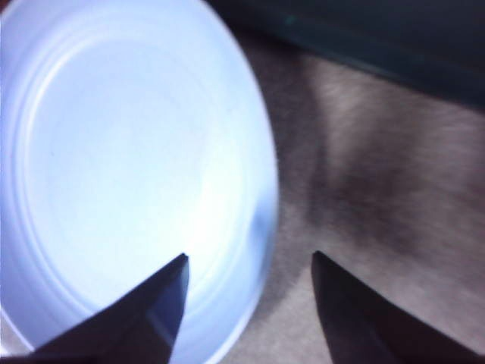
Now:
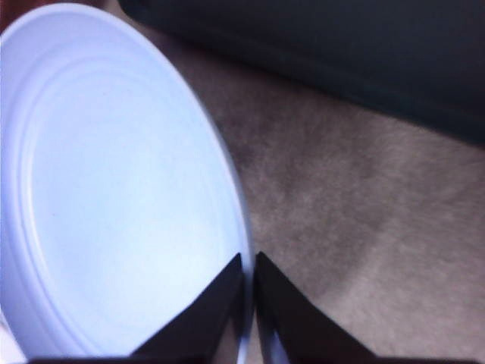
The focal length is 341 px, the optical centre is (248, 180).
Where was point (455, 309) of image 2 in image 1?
out of view
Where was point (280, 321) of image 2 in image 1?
on the gripper
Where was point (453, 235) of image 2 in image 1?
out of view
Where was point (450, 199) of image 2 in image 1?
out of view
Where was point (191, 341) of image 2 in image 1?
on the gripper
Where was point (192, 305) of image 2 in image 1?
on the gripper
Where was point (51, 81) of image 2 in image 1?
out of view
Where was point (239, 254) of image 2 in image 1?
on the gripper
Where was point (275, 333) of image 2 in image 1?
on the gripper
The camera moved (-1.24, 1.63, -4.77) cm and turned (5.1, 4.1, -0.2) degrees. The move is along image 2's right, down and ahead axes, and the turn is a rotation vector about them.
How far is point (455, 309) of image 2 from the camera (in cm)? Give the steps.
Match in image 1: out of view, so can't triangulate
Depth ~ 16.3 cm
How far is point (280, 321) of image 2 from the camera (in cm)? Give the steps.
Match in image 1: it moves with the camera, so can't triangulate
Depth ~ 7.6 cm
